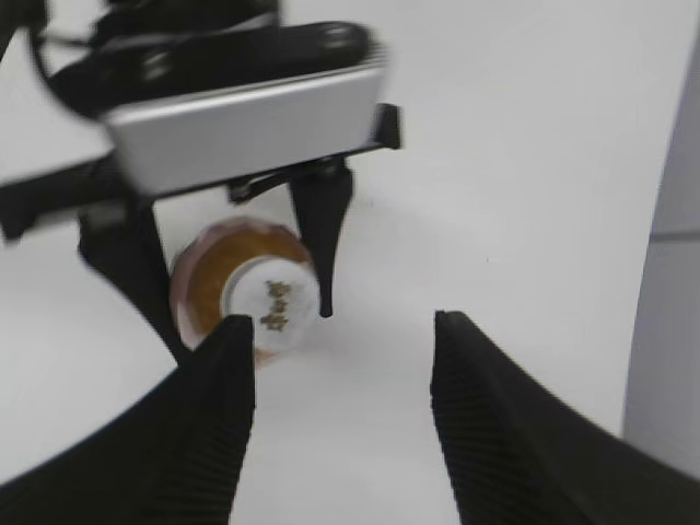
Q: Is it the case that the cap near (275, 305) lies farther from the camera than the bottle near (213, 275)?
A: No.
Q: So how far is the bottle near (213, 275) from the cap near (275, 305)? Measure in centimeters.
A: Around 4.8 cm.
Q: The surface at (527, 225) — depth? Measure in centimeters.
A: Around 49.4 cm.
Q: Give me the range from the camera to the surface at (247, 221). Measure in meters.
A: Around 0.246 m.
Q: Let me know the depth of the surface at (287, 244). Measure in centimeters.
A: Around 23.9 cm.
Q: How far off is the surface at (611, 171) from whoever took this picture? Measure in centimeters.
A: Around 54.0 cm.
